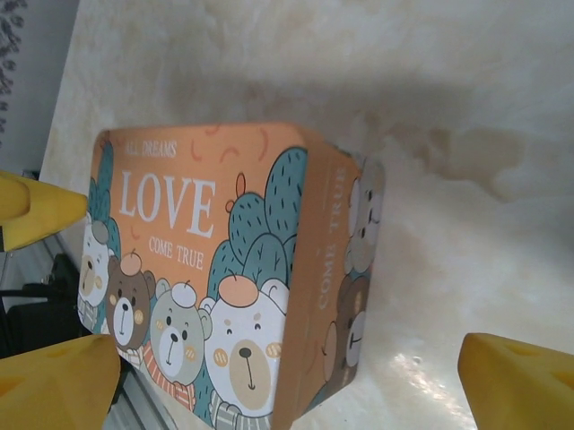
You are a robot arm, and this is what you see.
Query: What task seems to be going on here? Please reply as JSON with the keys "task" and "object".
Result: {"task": "approaching or handling an object with a gripper", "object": "orange box with cartoon bears"}
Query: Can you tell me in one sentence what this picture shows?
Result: An orange box decorated with cartoon bears and the word "LOVE" sits on a glossy, cream marble-look surface, with yellow gripper parts visible at the edges of the view.
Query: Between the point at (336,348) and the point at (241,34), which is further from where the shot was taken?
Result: the point at (241,34)
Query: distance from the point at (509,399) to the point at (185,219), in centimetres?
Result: about 13.4 centimeters
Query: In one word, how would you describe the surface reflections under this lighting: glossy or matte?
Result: Glossy
